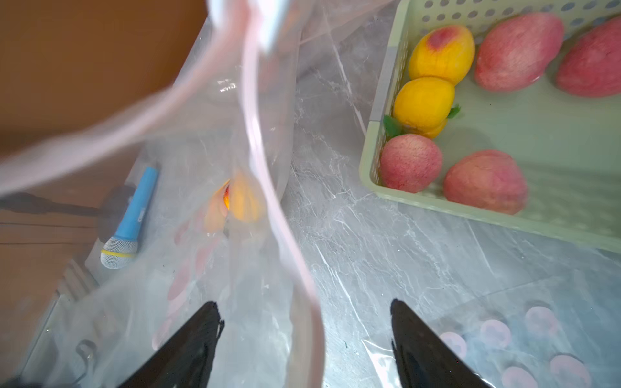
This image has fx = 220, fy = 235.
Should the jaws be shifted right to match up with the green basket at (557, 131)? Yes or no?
yes
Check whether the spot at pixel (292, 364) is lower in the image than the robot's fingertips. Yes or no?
yes
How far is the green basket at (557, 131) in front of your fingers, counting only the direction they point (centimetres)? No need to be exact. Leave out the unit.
17
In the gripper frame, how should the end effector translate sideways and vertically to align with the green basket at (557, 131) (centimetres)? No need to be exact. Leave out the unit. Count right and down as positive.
26, -4
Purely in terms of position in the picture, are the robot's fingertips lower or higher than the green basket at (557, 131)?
lower
